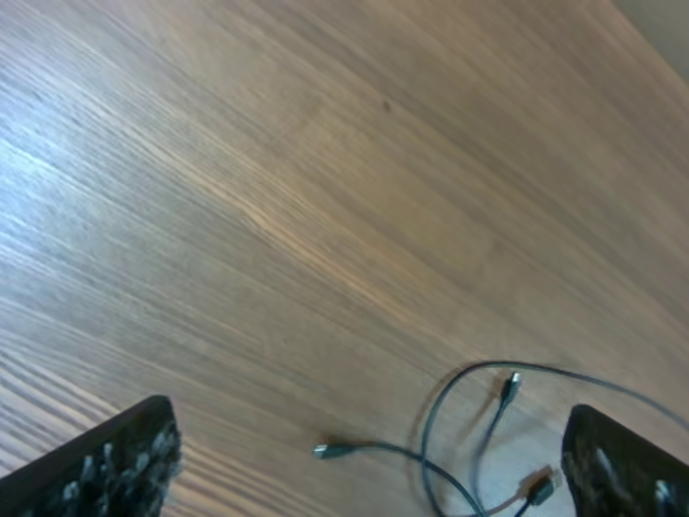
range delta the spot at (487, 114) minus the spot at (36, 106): 10.2 centimeters.
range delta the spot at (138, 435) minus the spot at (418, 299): -24.0 centimeters.
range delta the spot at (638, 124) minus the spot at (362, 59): 9.3 centimeters.
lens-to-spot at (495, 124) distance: 36.4 centimeters.
